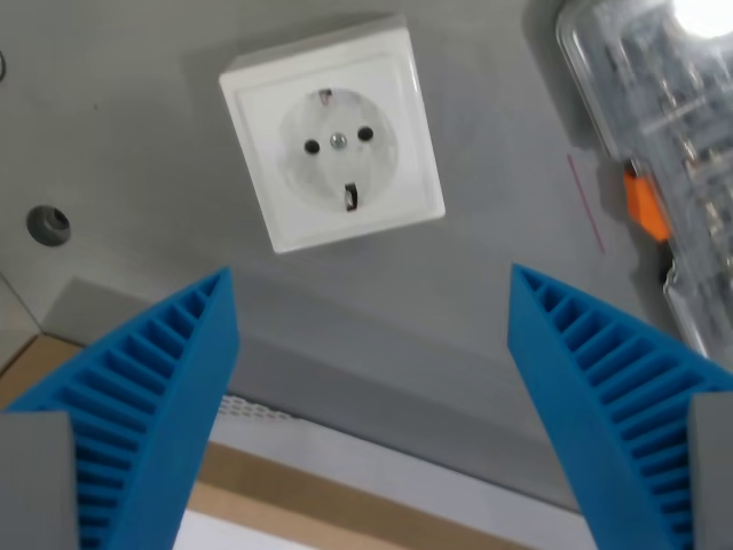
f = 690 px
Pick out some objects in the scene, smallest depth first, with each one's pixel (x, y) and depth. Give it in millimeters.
- white power socket: [332, 132]; 234 mm
- clear plastic case: [654, 79]; 241 mm
- cardboard box: [234, 486]; 266 mm

